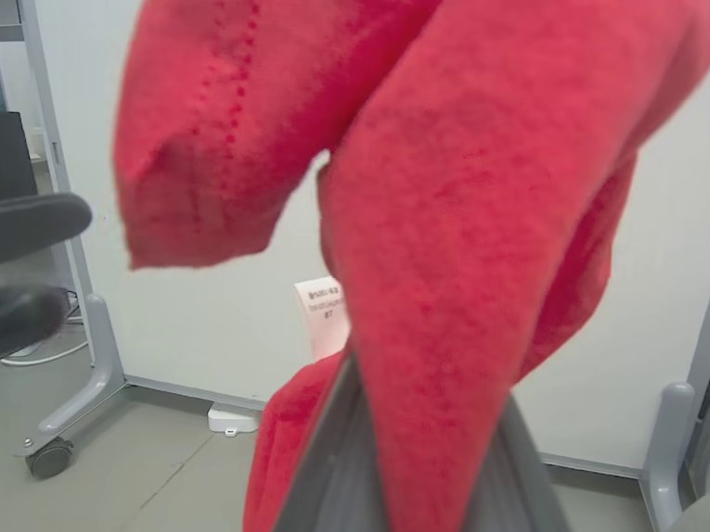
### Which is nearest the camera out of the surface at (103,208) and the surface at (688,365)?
the surface at (688,365)

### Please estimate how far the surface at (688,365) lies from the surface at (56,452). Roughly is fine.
about 978 millimetres

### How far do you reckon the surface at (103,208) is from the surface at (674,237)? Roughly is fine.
about 845 millimetres

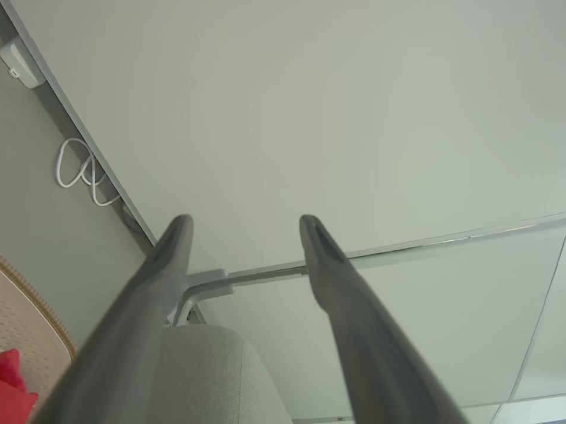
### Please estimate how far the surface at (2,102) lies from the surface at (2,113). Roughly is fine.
about 26 millimetres

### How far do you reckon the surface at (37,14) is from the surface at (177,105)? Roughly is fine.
about 315 millimetres

